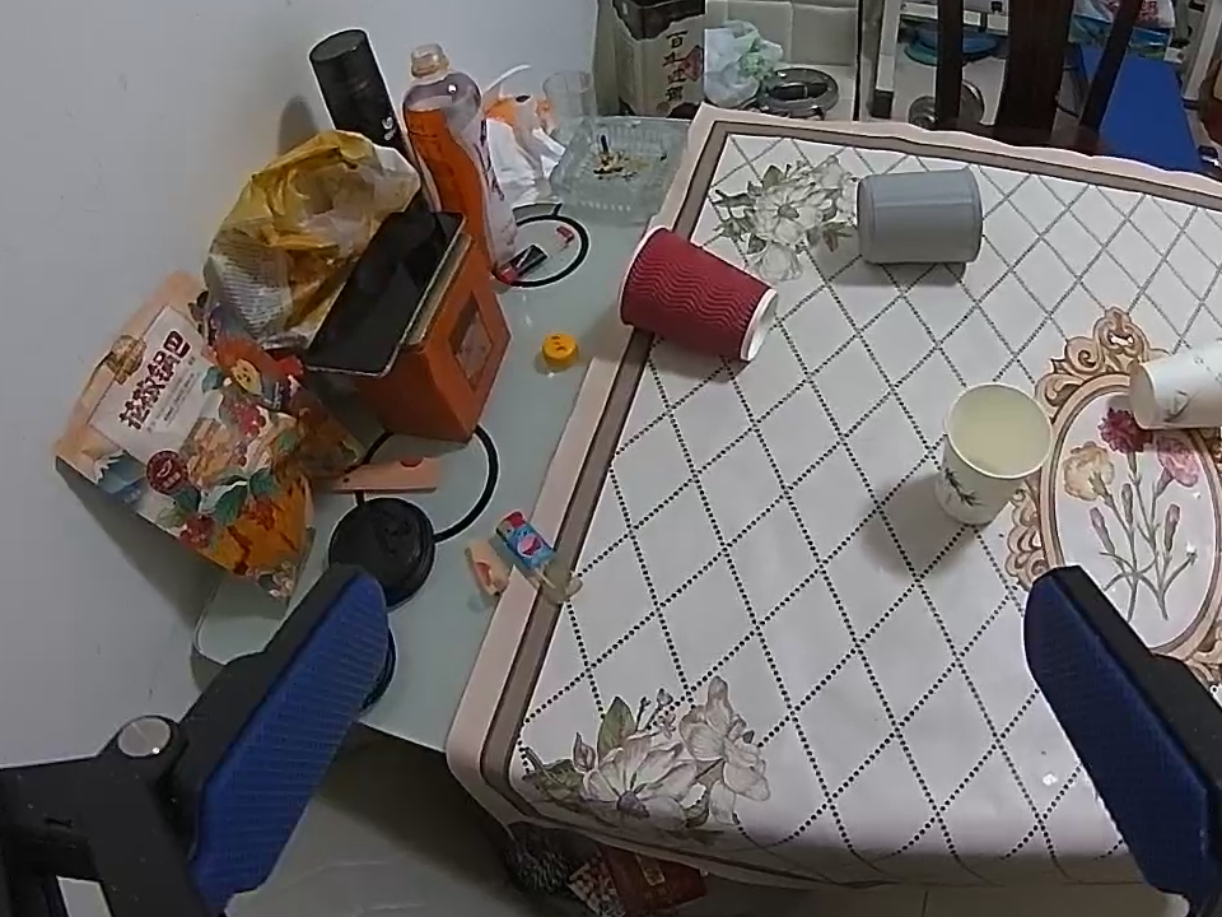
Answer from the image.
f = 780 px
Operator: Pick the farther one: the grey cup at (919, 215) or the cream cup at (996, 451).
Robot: grey cup
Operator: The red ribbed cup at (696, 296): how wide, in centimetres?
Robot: 8.0
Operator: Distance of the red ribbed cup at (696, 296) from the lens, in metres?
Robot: 0.611
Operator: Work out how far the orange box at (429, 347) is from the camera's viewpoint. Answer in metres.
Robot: 0.537
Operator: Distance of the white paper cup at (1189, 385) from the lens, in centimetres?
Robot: 53.5
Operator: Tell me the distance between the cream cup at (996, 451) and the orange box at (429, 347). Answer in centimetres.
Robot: 39.5
